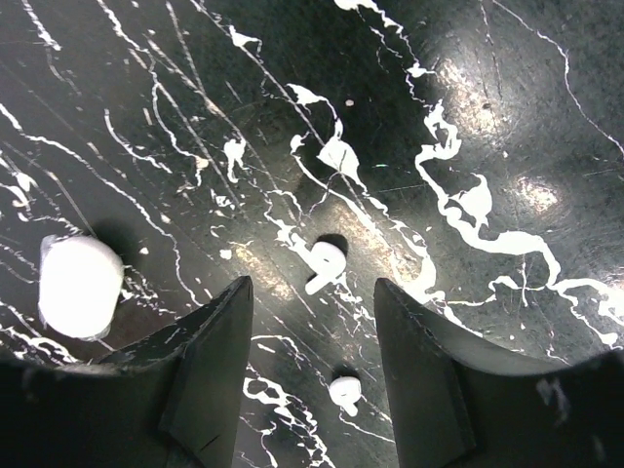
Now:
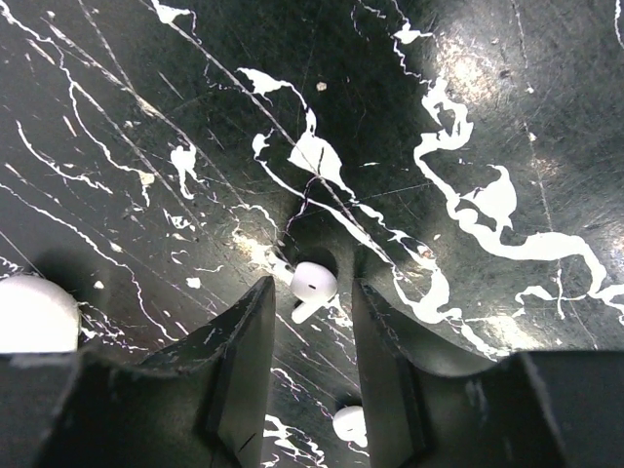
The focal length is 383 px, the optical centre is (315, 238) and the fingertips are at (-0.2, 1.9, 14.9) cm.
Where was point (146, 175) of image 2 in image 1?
[202, 161]
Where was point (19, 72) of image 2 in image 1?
[116, 72]
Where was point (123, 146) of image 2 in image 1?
[187, 136]
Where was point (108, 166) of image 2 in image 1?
[172, 150]
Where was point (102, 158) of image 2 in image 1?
[168, 144]
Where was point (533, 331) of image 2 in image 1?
[503, 316]
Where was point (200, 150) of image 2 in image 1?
[249, 144]
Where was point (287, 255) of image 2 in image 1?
[307, 235]
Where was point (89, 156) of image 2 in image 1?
[158, 141]
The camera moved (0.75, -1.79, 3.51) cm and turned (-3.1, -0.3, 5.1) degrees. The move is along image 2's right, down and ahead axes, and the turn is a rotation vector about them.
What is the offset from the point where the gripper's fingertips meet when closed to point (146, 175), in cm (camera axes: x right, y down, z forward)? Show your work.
Match in image 1: (202, 161)
Lens distortion: small
With the camera's turn undone = (202, 161) rotated by (3.1, 0.3, -5.1) degrees = (195, 150)
Shift in x = 195 - 146 = 49 px
Pixels from centre = 195 - 315 = -120 px
Depth = (focal length * move right - pixels from centre * move ahead) / shift = (383 * 0.75 - (-120) * 3.51) / 49 = (287.25 - (-421.2)) / 49 = 708.45 / 49 = 14.5 cm
Right of the camera = (x - centre x) * depth / focal length = (146 - 315) * 14.5 / 383 = -6.4 cm
Down from the camera = (y - centre y) * depth / focal length = (175 - 238) * 14.5 / 383 = -2.4 cm
Offset = (right, down, depth) - fingertips = (-6.4, -2.4, 14.5) - (-0.2, 1.9, 14.9) = (-6.2, -4.3, -0.4) cm
Between the fingers? no
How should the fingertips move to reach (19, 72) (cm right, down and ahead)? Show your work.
Match in image 1: (116, 72)
Lens distortion: small
With the camera's turn undone = (116, 72) rotated by (3.1, 0.3, -5.1) degrees = (99, 66)
Shift in x = 99 - 19 = 80 px
Pixels from centre = 99 - 315 = -216 px
Depth = (focal length * move right - pixels from centre * move ahead) / shift = (383 * 0.75 - (-216) * 3.51) / 80 = (287.25 - (-758.16)) / 80 = 1045.41 / 80 = 13.1 cm
Right of the camera: about -10.3 cm
Down from the camera: about -5.7 cm
Offset = (right, down, depth) - fingertips = (-10.3, -5.7, 13.1) - (-0.2, 1.9, 14.9) = (-10.1, -7.6, -1.8) cm
Between the fingers? no
